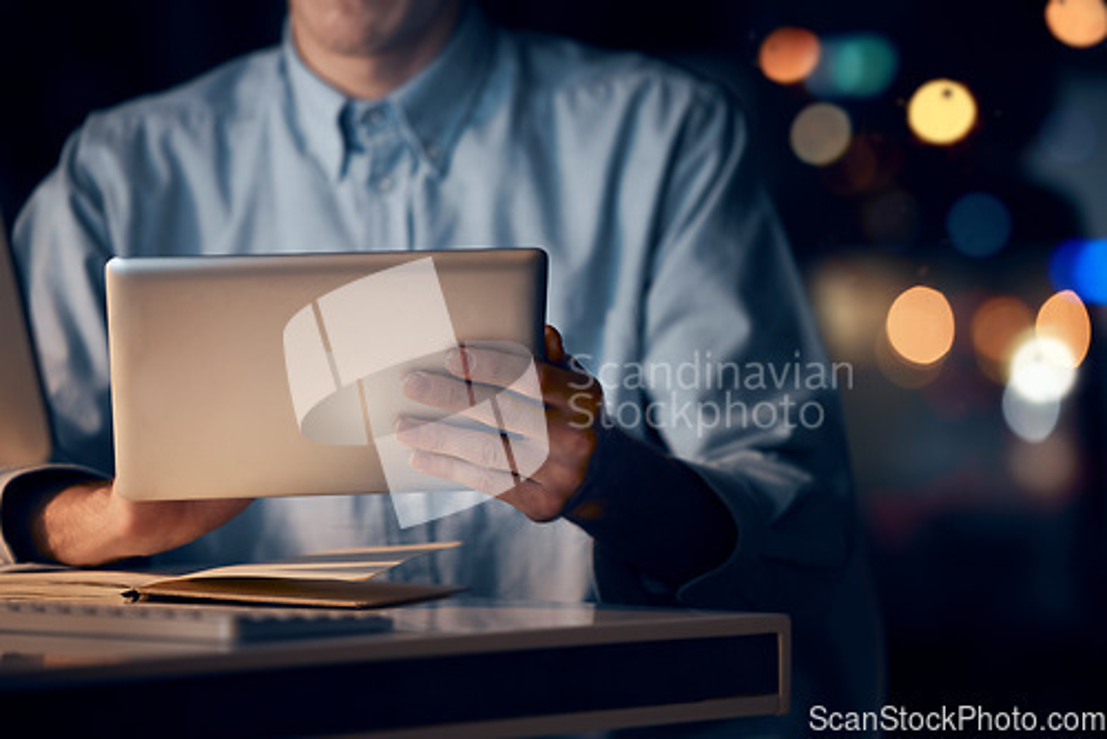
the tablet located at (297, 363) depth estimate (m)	1.00
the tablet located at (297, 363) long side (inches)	10
